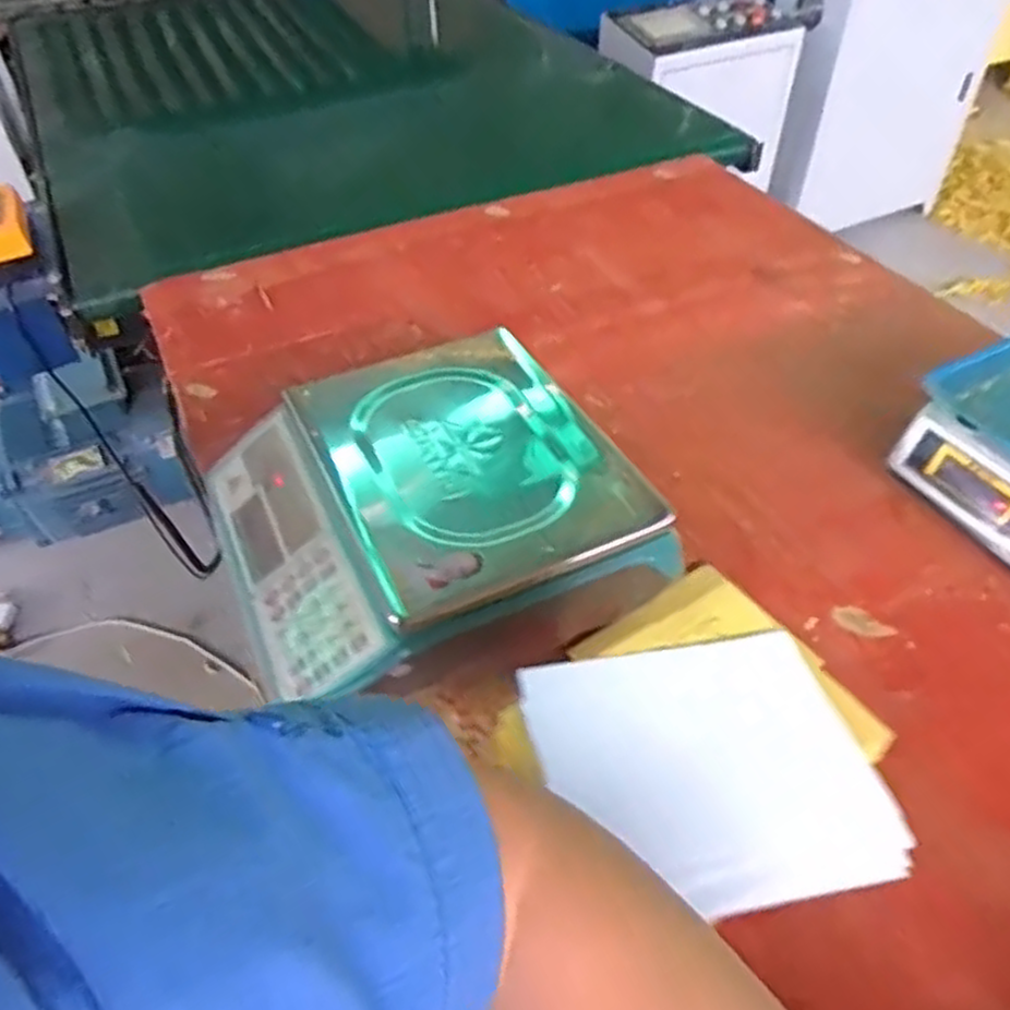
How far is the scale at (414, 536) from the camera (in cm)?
65.8
